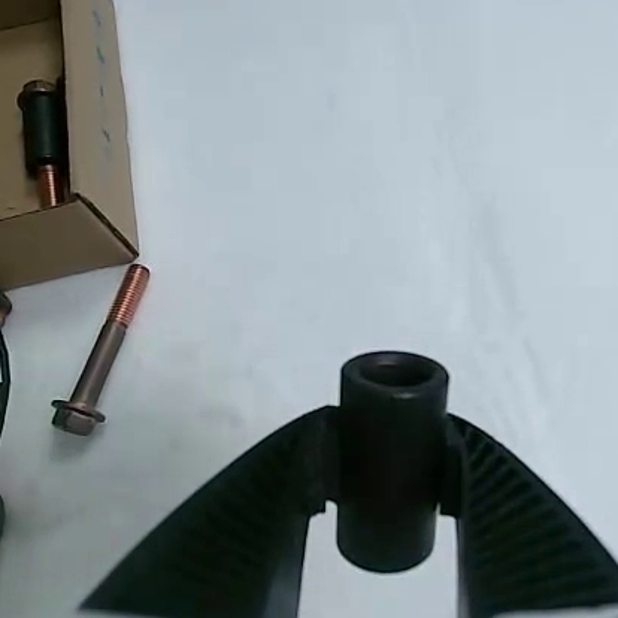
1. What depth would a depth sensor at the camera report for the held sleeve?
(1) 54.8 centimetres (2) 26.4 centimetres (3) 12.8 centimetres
3
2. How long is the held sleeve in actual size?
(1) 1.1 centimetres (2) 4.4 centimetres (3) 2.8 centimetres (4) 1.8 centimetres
2
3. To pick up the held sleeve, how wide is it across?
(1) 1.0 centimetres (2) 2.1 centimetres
2
